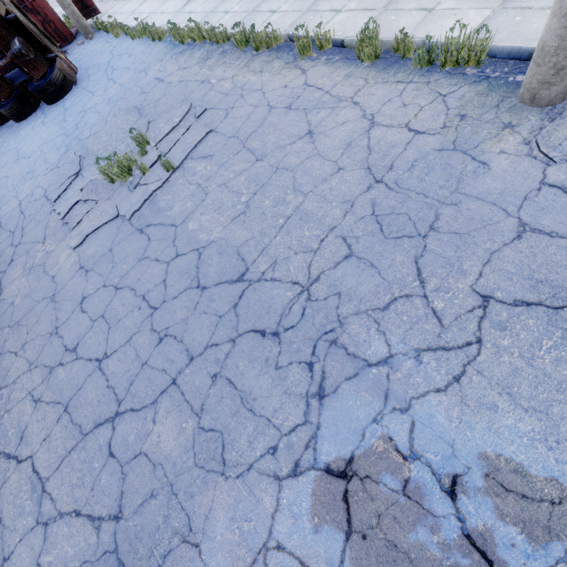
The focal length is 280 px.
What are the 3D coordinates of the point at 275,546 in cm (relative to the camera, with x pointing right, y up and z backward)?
(-7, -213, -230)

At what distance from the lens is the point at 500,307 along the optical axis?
250cm

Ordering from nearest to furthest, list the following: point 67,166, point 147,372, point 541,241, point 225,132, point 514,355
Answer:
point 514,355 → point 541,241 → point 147,372 → point 225,132 → point 67,166

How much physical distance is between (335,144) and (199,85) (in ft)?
14.5

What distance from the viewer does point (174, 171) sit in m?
5.27

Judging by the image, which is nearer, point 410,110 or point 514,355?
point 514,355

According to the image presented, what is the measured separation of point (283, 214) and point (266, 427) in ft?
8.50

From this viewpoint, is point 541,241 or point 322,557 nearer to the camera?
point 322,557

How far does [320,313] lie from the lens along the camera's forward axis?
10.0ft

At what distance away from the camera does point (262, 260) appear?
3645mm

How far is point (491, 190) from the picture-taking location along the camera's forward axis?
3012 millimetres

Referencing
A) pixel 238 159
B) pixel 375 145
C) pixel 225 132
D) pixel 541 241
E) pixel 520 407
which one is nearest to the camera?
pixel 520 407

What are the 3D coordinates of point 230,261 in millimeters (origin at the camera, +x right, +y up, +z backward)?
(-710, 292, -3816)

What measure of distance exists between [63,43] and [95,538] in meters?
18.8

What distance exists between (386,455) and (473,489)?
23.6 inches

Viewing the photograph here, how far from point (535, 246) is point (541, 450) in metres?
1.72

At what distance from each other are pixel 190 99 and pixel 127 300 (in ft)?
16.1

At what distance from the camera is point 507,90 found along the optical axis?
352 centimetres

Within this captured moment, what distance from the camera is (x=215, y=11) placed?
27.5 ft

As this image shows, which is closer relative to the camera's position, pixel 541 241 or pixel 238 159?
pixel 541 241

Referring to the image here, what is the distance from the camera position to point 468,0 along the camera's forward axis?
15.0ft

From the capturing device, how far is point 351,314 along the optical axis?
9.62 feet

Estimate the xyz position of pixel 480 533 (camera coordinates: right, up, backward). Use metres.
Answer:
(1.35, -1.72, -1.95)
